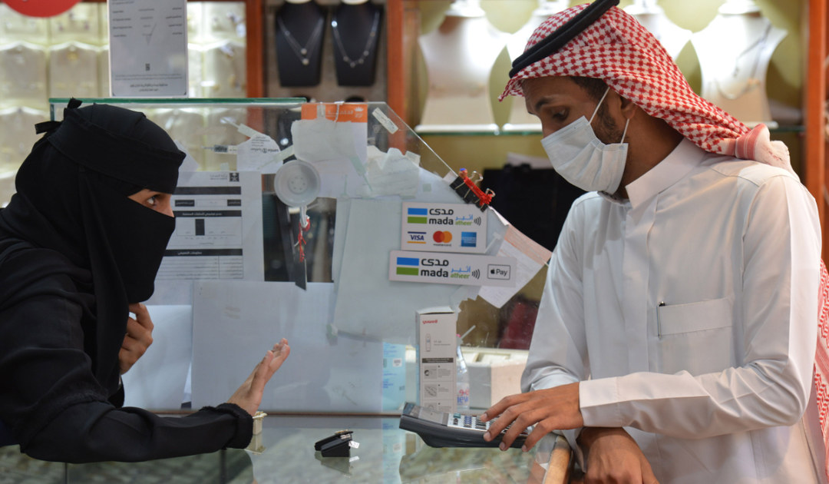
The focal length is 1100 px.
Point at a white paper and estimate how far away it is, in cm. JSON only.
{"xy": [262, 327], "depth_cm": 171.9}
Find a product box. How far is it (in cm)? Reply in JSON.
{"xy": [437, 358], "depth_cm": 159.0}
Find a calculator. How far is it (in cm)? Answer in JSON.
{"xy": [451, 428], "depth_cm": 145.3}
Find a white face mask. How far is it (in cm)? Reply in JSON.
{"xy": [587, 155], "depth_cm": 154.0}
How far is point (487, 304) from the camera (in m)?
1.69
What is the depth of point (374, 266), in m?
1.70
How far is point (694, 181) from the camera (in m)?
1.53
